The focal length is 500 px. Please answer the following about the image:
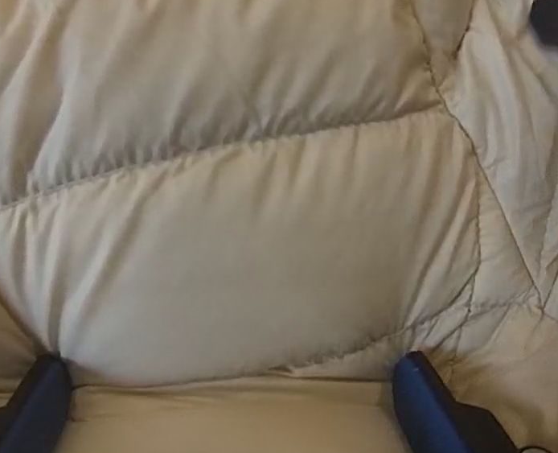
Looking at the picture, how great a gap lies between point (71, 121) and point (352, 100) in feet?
0.189

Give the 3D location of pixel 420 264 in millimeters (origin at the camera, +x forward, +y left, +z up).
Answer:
(111, -33, -9)

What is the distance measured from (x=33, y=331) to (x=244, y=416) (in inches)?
1.93

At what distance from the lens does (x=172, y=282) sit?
0.318 ft

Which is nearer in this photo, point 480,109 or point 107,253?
point 107,253

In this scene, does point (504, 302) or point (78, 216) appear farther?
point (504, 302)

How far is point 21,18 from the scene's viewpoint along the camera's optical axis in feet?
0.268

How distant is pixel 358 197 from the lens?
0.339 ft

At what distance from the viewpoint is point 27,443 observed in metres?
0.077

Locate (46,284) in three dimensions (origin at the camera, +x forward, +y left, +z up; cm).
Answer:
(9.3, 4.7, -1.2)

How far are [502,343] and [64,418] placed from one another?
10.7 centimetres

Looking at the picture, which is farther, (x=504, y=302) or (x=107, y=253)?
(x=504, y=302)

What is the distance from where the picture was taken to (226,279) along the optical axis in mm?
100

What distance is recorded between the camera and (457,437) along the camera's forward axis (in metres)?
0.080

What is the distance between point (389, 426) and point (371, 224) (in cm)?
4.5

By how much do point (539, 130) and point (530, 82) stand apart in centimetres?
1.3

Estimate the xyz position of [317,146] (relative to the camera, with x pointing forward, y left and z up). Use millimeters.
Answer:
(101, -8, 17)

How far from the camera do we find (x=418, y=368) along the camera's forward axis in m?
0.104

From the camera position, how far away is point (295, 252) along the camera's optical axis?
102mm

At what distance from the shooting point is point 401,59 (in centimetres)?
10.5
